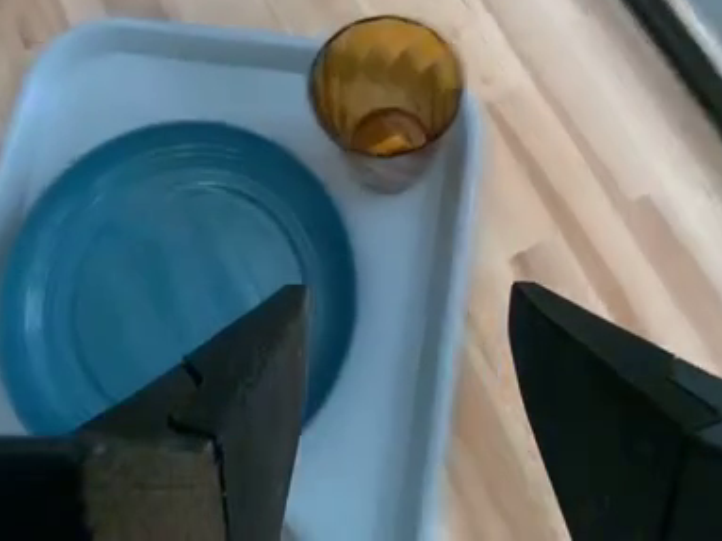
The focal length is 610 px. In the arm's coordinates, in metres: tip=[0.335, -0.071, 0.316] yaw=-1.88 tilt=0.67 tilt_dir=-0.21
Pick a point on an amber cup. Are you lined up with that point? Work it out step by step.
Amber cup: at (387, 72)
Where the gripper would land, going straight down: (413, 375)
Gap right in the image ~ -0.012 m
Gap up in the image ~ 0.193 m
Image right, in the arm's axes = (cos(yaw), sin(yaw)) = (cos(-1.88), sin(-1.88)) = (-0.304, -0.953)
Image up, in the arm's axes = (-sin(yaw), cos(yaw)) = (0.953, -0.304)
Move = gap right * image right + gap up * image up = -0.012 * (-0.304, -0.953) + 0.193 * (0.953, -0.304) = (0.188, -0.047) m
New position = tip + move = (0.335, -0.071) + (0.188, -0.047) = (0.523, -0.118) m
Length of the move = sqrt(0.188**2 + (-0.047)**2) = 0.194 m
Lined up (within 0.02 m)? 0.194 >= 0.02, so no
